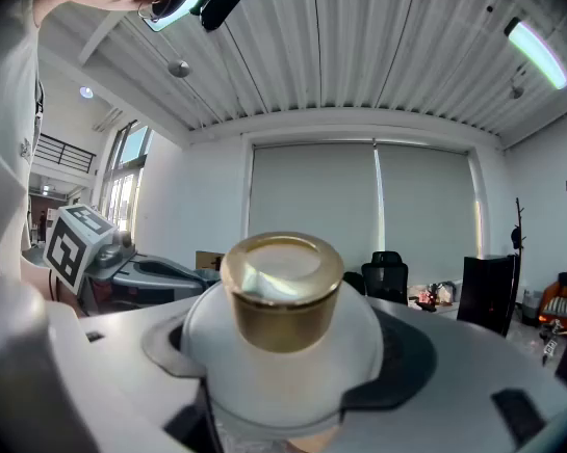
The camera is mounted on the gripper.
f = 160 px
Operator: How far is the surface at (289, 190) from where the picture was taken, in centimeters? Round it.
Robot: about 214 cm
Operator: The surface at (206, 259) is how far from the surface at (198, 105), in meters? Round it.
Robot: about 2.19 m
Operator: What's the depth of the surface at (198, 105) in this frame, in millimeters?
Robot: about 1689 mm
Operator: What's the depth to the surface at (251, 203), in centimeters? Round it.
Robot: about 224 cm
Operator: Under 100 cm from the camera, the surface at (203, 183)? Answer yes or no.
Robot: no
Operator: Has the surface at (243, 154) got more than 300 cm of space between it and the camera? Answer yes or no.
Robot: no
